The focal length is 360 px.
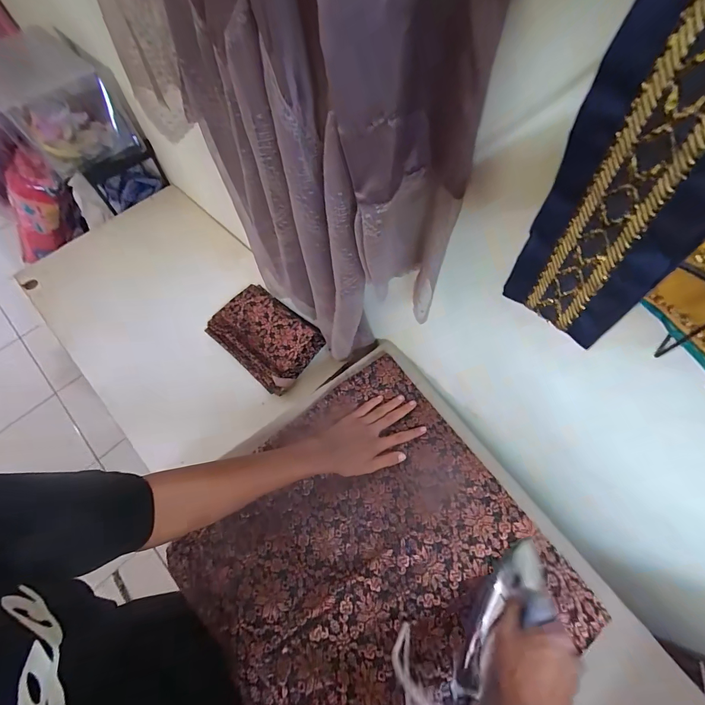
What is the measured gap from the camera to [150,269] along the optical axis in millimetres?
1236

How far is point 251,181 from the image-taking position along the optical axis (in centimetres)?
58.4

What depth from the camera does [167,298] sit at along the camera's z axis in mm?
1301

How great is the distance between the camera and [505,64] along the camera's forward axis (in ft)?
0.784

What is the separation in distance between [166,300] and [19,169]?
1.182m

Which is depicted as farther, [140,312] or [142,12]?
[140,312]

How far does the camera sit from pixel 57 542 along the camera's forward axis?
30.6 cm

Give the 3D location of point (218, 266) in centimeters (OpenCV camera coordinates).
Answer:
(-45.6, -29.4, 122.2)

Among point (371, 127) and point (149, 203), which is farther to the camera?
point (149, 203)

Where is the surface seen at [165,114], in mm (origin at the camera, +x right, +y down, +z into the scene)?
(-315, -401, 604)

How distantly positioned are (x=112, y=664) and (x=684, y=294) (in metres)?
0.620

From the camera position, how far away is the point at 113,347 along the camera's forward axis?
1.317 m

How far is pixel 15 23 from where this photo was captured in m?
1.395

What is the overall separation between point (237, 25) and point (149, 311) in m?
1.120

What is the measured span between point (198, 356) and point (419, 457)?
3.431 ft

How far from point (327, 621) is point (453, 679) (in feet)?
0.586

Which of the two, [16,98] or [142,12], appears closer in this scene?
[142,12]

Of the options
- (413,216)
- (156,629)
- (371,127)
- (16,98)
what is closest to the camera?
(371,127)

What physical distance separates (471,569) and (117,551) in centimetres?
45.6

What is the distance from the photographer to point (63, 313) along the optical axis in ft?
4.096

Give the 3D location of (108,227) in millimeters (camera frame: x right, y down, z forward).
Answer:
(-772, -396, 1137)

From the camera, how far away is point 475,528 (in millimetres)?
547

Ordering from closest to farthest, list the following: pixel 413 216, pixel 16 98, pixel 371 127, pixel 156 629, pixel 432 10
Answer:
pixel 432 10, pixel 371 127, pixel 413 216, pixel 156 629, pixel 16 98
